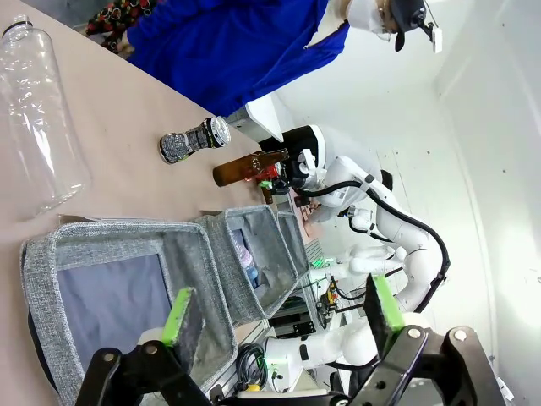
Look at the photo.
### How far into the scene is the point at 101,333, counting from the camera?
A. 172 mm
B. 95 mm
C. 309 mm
C

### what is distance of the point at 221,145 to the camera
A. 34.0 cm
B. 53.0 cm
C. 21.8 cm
B

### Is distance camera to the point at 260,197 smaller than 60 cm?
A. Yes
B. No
B

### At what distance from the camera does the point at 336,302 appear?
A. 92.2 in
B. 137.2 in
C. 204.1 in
A

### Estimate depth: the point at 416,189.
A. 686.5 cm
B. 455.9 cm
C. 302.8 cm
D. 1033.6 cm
C

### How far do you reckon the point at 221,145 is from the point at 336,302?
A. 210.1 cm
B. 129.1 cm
A

